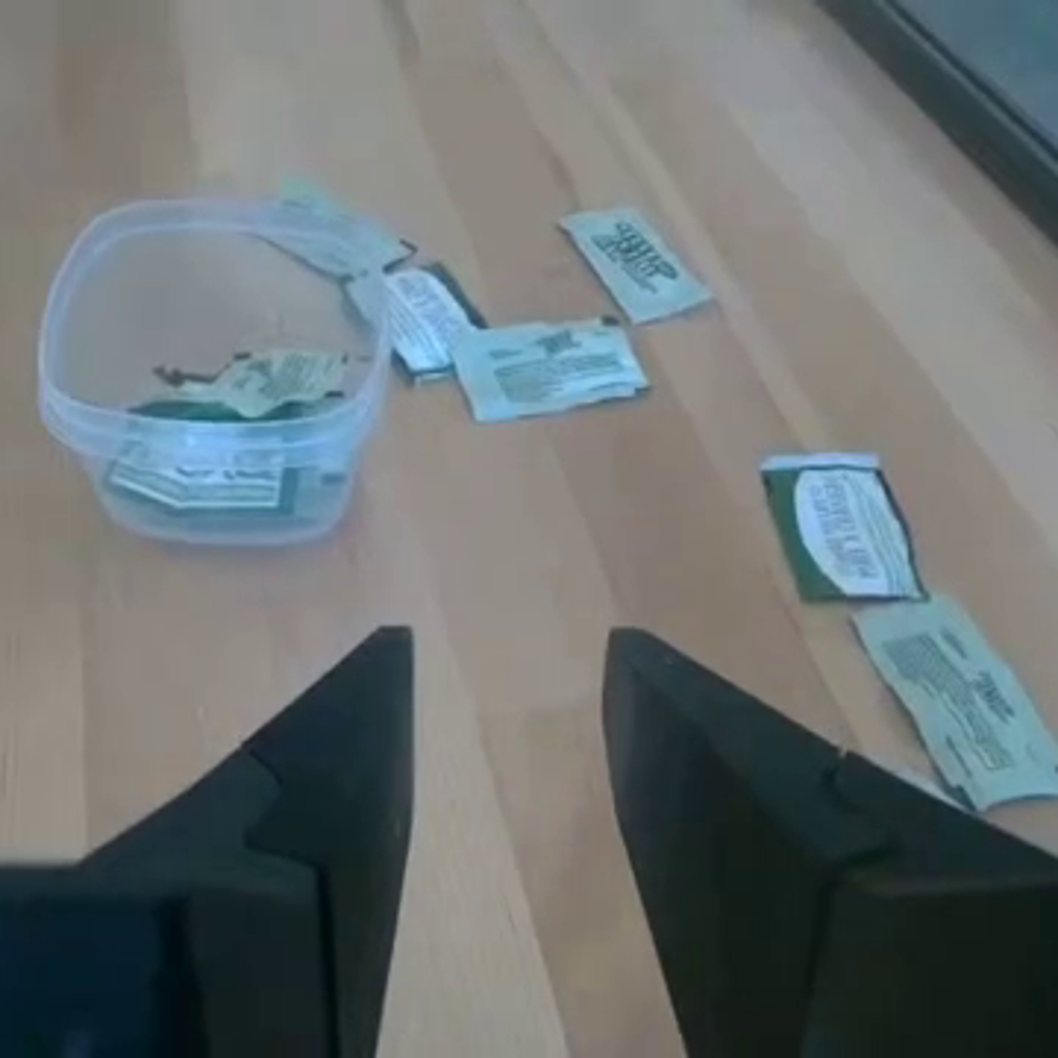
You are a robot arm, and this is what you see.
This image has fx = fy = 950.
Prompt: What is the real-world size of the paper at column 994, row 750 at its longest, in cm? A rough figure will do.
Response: 6

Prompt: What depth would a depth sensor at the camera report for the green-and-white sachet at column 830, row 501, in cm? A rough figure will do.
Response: 28

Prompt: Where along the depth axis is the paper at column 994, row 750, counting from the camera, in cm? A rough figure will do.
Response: 24

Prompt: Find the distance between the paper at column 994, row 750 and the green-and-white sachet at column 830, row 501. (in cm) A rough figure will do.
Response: 8

